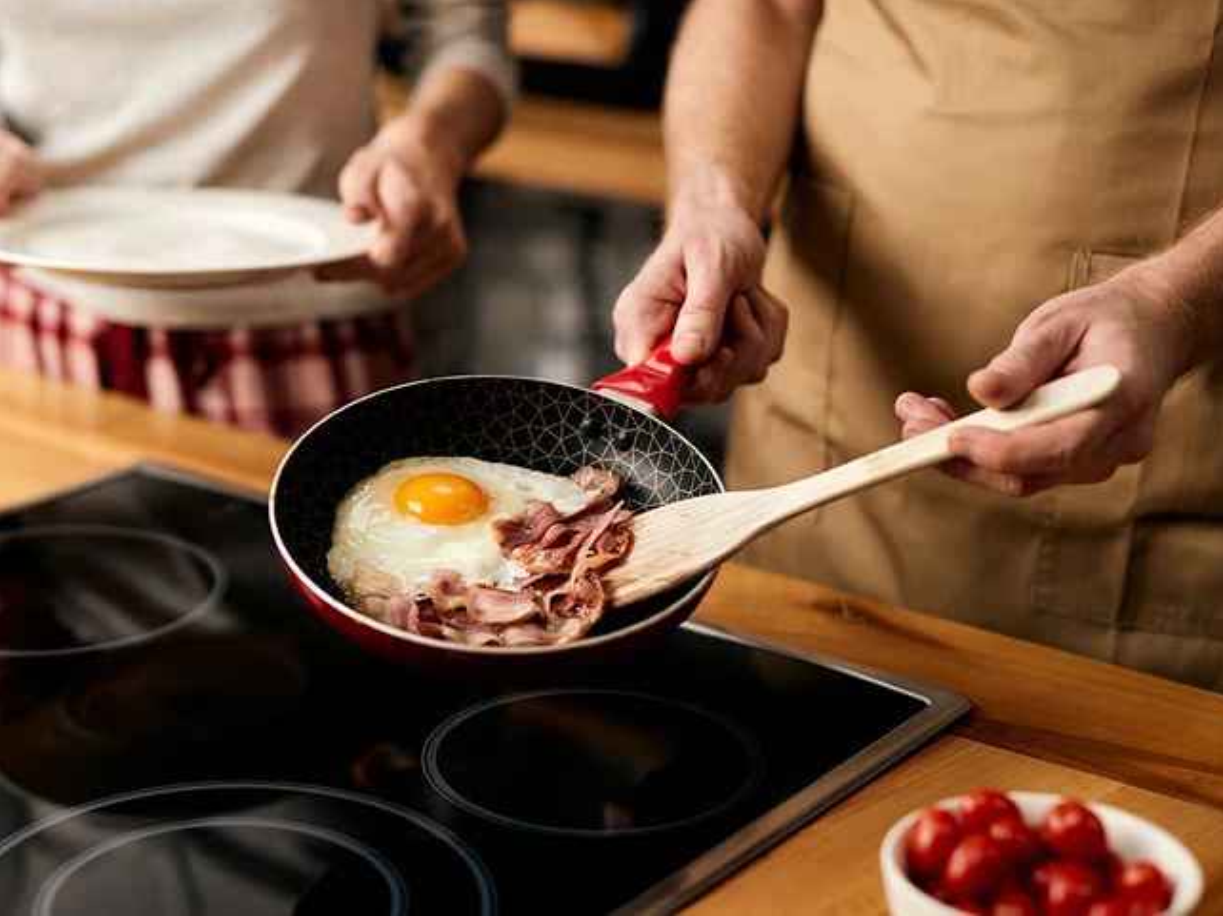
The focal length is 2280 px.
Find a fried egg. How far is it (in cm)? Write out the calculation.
Location: (439, 518)
Endpoints: (334, 541), (597, 492)
Span in pixels = sqrt((597 - 334)**2 + (541 - 492)**2) = 268 px
Physical span ~ 12.7 cm
Distance = focal length * physical span / span in pixels = 2280 * 12.7 / 268 = 108.0 cm
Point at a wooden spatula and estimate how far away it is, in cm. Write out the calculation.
Location: (762, 511)
Endpoints: (602, 579), (1117, 374)
Span in pixels = sqrt((1117 - 602)**2 + (579 - 374)**2) = 554 px
Physical span ~ 24.1 cm
Distance = focal length * physical span / span in pixels = 2280 * 24.1 / 554 = 99.2 cm
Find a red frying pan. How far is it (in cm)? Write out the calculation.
Location: (513, 440)
Endpoints: (269, 520), (711, 467)
Span in pixels = sqrt((711 - 269)**2 + (520 - 467)**2) = 445 px
Physical span ~ 21.5 cm
Distance = focal length * physical span / span in pixels = 2280 * 21.5 / 445 = 110.2 cm
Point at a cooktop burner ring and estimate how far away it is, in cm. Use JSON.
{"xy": [52, 532], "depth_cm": 121.3}
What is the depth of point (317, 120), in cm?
151.7
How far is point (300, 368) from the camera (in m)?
1.55
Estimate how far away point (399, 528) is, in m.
1.08
